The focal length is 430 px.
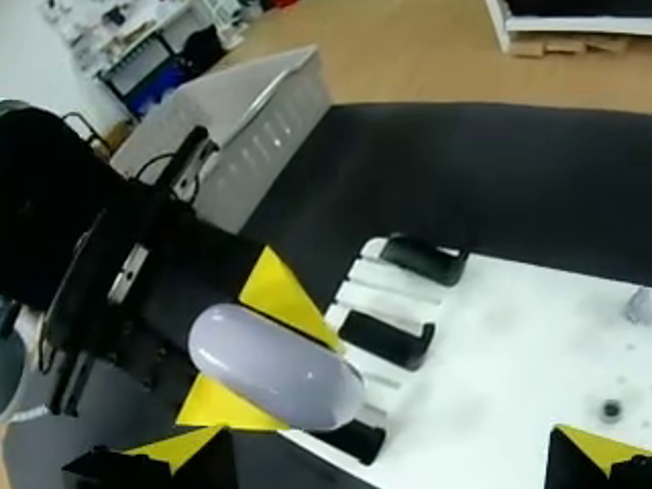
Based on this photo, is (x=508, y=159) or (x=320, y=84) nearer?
(x=508, y=159)

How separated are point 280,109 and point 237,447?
34.2cm

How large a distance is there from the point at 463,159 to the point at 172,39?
5113mm

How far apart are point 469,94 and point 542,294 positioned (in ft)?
5.526

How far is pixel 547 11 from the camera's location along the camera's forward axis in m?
1.551

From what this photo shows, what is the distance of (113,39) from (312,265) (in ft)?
16.015

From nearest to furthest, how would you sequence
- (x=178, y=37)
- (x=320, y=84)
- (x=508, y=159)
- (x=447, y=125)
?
(x=508, y=159) < (x=447, y=125) < (x=320, y=84) < (x=178, y=37)

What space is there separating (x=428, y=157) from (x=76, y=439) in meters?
0.481

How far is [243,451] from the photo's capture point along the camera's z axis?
0.281 meters

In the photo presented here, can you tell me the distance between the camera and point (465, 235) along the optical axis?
0.295 metres

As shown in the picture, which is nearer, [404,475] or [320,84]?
[404,475]

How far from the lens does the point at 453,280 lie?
10.13 inches

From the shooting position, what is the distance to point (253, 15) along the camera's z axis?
16.063 ft

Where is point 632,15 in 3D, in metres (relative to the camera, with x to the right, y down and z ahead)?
(1.214, -1.024, 1.287)

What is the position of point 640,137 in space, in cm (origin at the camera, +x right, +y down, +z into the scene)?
(23.8, -9.1, 26.3)

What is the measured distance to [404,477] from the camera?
0.681ft

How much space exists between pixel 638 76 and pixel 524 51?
0.557 m

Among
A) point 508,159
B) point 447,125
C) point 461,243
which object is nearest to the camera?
point 461,243

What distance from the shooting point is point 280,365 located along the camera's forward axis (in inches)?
4.36

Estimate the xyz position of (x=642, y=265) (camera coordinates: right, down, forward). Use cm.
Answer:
(18.8, 0.9, 20.8)

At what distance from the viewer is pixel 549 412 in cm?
18.7

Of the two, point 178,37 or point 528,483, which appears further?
point 178,37

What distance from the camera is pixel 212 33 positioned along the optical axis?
176.04 inches
